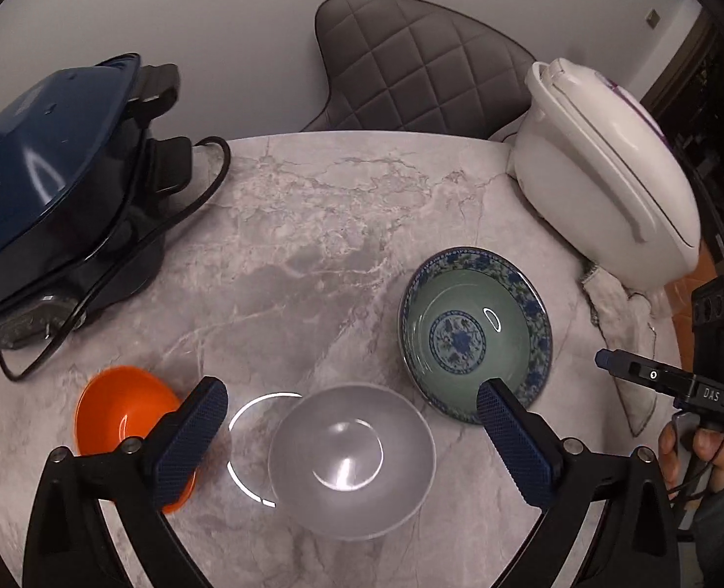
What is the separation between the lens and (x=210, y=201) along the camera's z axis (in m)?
0.26

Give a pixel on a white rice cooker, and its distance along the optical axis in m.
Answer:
[602, 186], 0.224 m

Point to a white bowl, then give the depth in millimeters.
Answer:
(351, 459), 201 millimeters

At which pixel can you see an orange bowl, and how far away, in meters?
(120, 422), 0.159 meters

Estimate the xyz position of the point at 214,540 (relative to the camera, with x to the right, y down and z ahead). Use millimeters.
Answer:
(-109, 185, 153)

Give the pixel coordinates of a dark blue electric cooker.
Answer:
[51,201]

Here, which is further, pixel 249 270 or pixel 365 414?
pixel 249 270

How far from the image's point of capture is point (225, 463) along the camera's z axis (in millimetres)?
181

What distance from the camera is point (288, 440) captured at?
0.611 feet

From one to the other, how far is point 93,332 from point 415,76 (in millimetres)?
645

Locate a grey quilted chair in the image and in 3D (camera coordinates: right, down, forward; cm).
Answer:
[410,73], at (9.9, -43.3, 48.5)

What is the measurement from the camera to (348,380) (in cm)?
22.1

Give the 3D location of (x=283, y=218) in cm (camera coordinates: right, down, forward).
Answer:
(-7.0, -6.7, 26.2)

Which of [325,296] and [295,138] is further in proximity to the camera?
[295,138]

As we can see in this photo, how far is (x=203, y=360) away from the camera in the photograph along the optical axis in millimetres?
205

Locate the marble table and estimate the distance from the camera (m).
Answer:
(312,255), 0.255 m

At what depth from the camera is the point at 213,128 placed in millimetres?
590

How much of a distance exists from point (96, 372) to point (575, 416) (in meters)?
0.46

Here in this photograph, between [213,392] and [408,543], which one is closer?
[213,392]

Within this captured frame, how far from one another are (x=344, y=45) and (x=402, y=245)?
471mm

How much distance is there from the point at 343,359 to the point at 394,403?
5.3 centimetres

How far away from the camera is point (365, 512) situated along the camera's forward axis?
0.571 ft

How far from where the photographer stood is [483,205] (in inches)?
12.62
